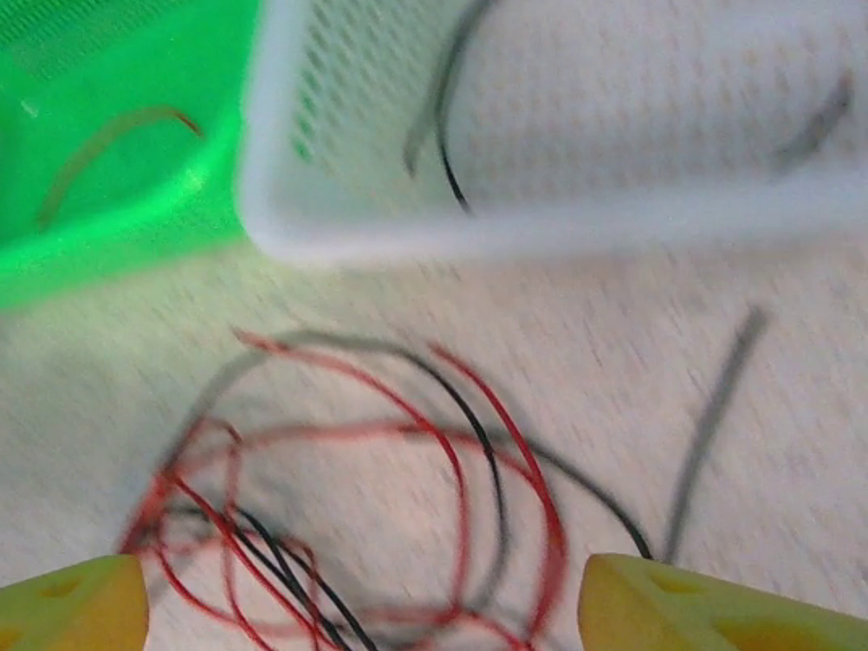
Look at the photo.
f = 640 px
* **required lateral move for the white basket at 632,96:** right
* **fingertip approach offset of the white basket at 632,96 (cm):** 22.2
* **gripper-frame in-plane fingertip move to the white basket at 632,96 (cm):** right by 11.7, up by 5.2
